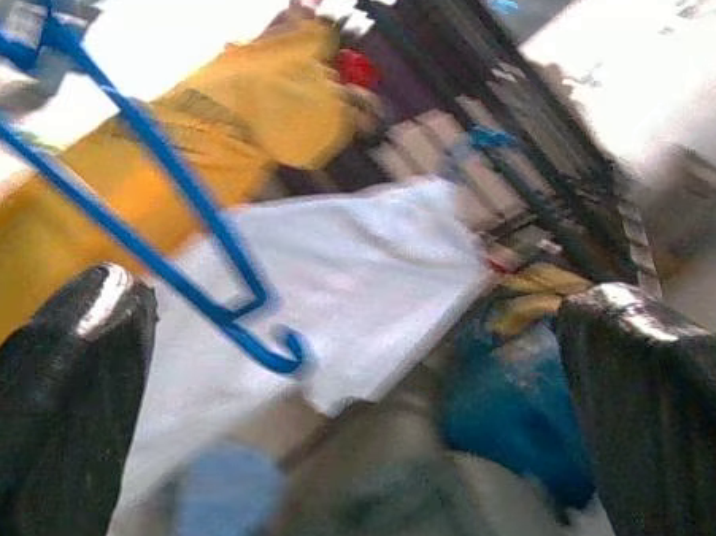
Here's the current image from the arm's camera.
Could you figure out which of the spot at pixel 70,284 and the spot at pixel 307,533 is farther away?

the spot at pixel 307,533

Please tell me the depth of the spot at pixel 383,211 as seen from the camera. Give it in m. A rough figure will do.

0.56m

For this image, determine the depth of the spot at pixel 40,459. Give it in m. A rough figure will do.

0.06m

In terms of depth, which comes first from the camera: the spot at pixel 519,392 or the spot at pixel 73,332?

the spot at pixel 73,332

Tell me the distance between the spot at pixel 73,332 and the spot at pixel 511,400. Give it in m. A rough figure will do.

0.92m

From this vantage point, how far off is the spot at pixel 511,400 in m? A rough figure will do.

0.94m

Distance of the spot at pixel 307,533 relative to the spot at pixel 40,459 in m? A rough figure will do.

0.95m

